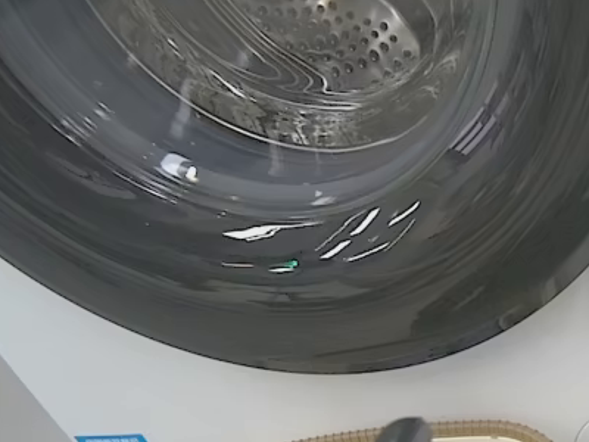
From this vantage point, how far off is the spot at (214, 71) in mm? Tell me briefly.
Depth: 491 mm.
So how far away from us is the door @ (228, 61) in this picture in mm? Tell me briefly.
Maybe 485 mm.
Out of the spot at (28, 299) and the spot at (388, 192), which one is the farther away? Tell me briefly.
The spot at (28, 299), it's more distant.
Could you check which is nearer to the camera, the spot at (83, 283) or the spot at (583, 151)? Tell me briefly.
The spot at (583, 151), by the look of it.
Work out which of the spot at (312, 401) and the spot at (370, 81) is closer to the camera. Tell me briefly.
The spot at (370, 81) is nearer.
